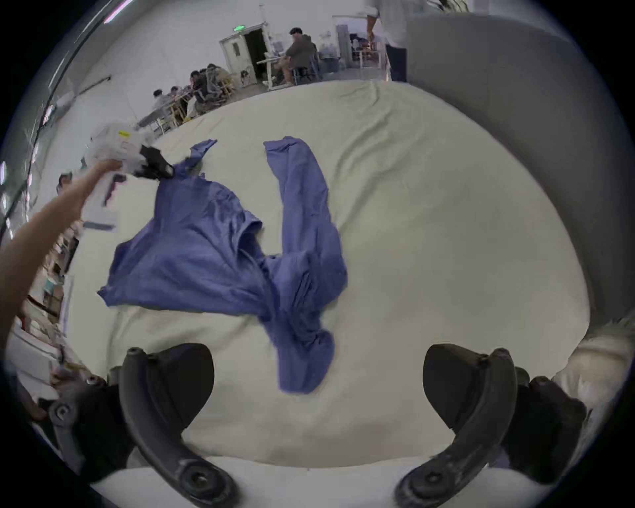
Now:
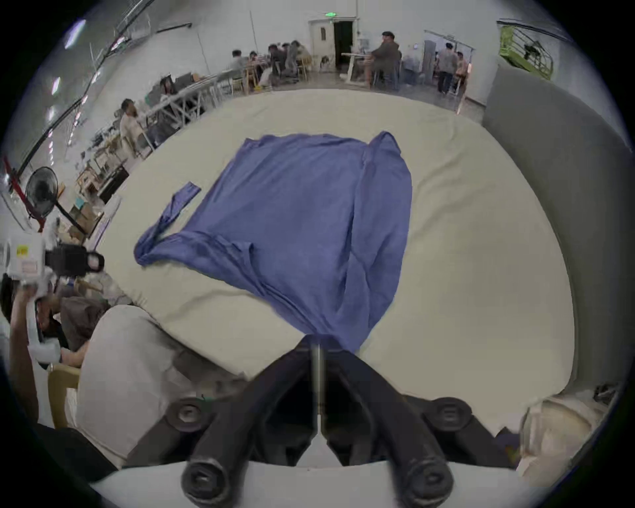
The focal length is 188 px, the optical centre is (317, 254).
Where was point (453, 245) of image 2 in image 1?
[399, 220]
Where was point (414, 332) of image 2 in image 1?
[364, 365]
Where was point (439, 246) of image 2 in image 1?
[378, 229]
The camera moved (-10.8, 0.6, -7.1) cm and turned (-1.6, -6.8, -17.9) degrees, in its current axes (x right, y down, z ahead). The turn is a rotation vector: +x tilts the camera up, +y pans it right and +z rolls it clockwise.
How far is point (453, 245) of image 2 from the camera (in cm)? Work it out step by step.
In image 1: (399, 220)
Lens distortion: too large to triangulate
Depth by eye ≈ 29.7 cm
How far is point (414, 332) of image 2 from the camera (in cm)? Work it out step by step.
In image 1: (364, 365)
Lens distortion: too large to triangulate
Depth by eye ≈ 23.2 cm
